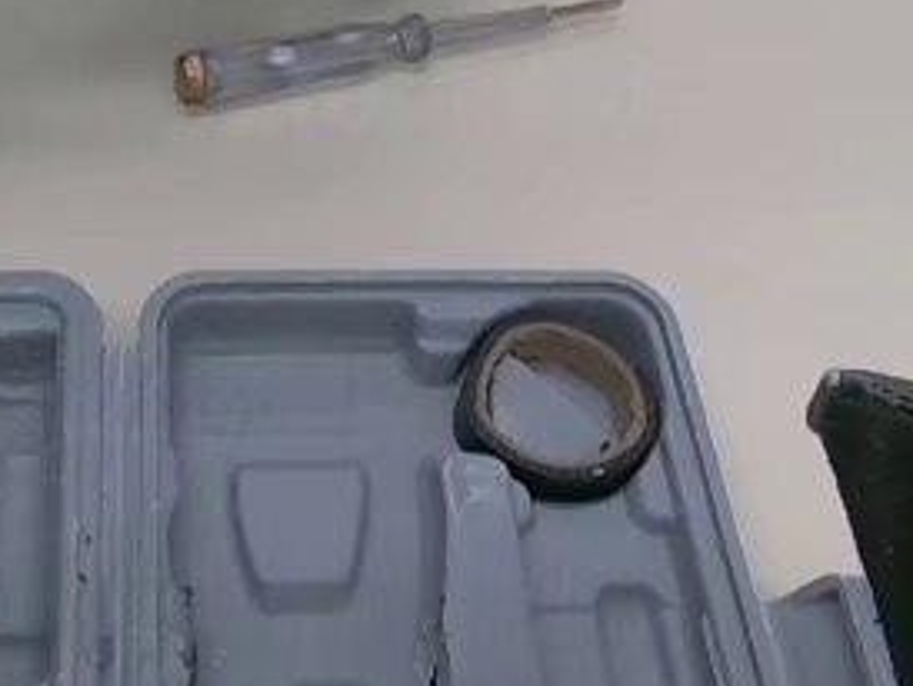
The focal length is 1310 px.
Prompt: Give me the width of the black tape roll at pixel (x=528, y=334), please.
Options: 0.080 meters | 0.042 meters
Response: 0.042 meters

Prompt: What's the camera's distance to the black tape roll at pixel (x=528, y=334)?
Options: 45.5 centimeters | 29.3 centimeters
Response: 29.3 centimeters

